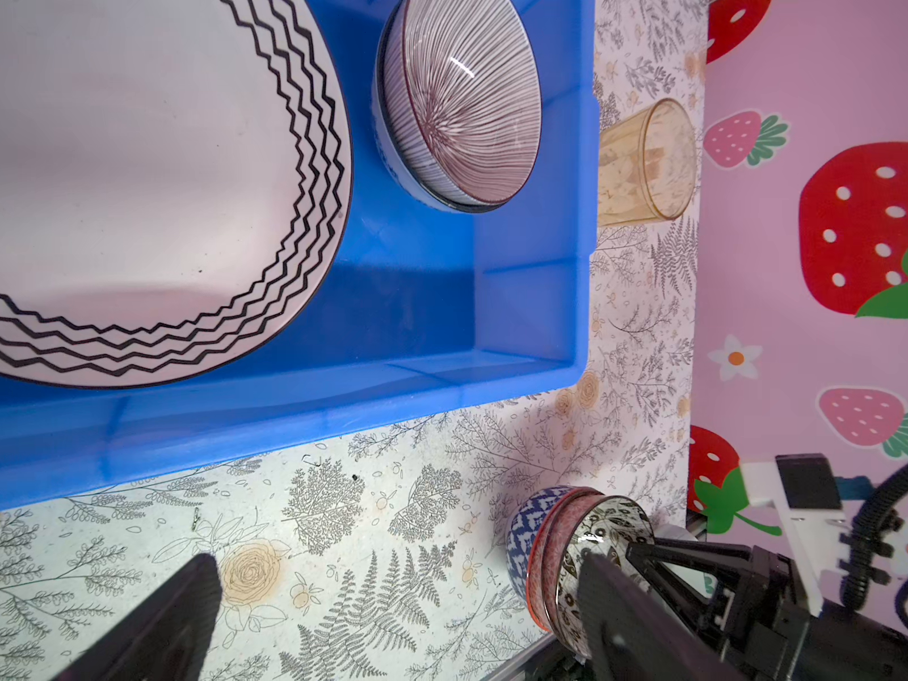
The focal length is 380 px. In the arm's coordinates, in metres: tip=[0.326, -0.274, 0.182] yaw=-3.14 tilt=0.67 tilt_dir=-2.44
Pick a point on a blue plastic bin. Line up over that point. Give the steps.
Blue plastic bin: pixel (285, 413)
Where the gripper would land: (254, 429)
Error right in the image ≈ -0.006 m (measured parallel to the ground, though from here the point appears right of the landing spot)
Error up in the image ≈ 0.026 m
Image right, in the arm's axes = (cos(yaw), sin(yaw)) = (cos(-3.14), sin(-3.14)) = (-1.000, -0.002)
Image up, in the arm's axes = (-sin(yaw), cos(yaw)) = (0.002, -1.000)
Move = error right * image right + error up * image up = -0.006 * (-1.000, -0.002) + 0.026 * (0.002, -1.000) = (0.006, -0.026) m
Goal = tip + move = (0.326, -0.274) + (0.006, -0.026) = (0.332, -0.300) m
Length of the move = sqrt(0.006^2 + (-0.026)^2) = 0.027 m
Already lined up (within 0.02 m)? 0.027 >= 0.02, so no
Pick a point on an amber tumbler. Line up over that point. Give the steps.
Amber tumbler: pixel (644, 159)
Where the gripper would land: (254, 429)
Error right in the image ≈ 0.254 m
Error up in the image ≈ 0.174 m
Image right, in the arm's axes = (cos(yaw), sin(yaw)) = (cos(-3.14), sin(-3.14)) = (-1.000, -0.002)
Image up, in the arm's axes = (-sin(yaw), cos(yaw)) = (0.002, -1.000)
Move = error right * image right + error up * image up = 0.254 * (-1.000, -0.002) + 0.174 * (0.002, -1.000) = (-0.254, -0.175) m
Goal = tip + move = (0.326, -0.274) + (-0.254, -0.175) = (0.072, -0.449) m
Length of the move = sqrt((-0.254)^2 + (-0.175)^2) = 0.308 m
Already lined up (within 0.02 m)? 0.308 >= 0.02, so no
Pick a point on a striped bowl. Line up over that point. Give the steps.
Striped bowl: pixel (461, 106)
Where the gripper would land: (254, 429)
Error right in the image ≈ 0.126 m
Error up in the image ≈ 0.197 m
Image right, in the arm's axes = (cos(yaw), sin(yaw)) = (cos(-3.14), sin(-3.14)) = (-1.000, -0.002)
Image up, in the arm's axes = (-sin(yaw), cos(yaw)) = (0.002, -1.000)
Move = error right * image right + error up * image up = 0.126 * (-1.000, -0.002) + 0.197 * (0.002, -1.000) = (-0.126, -0.197) m
Goal = tip + move = (0.326, -0.274) + (-0.126, -0.197) = (0.200, -0.471) m
Length of the move = sqrt((-0.126)^2 + (-0.197)^2) = 0.234 m
Already lined up (within 0.02 m)? 0.234 >= 0.02, so no
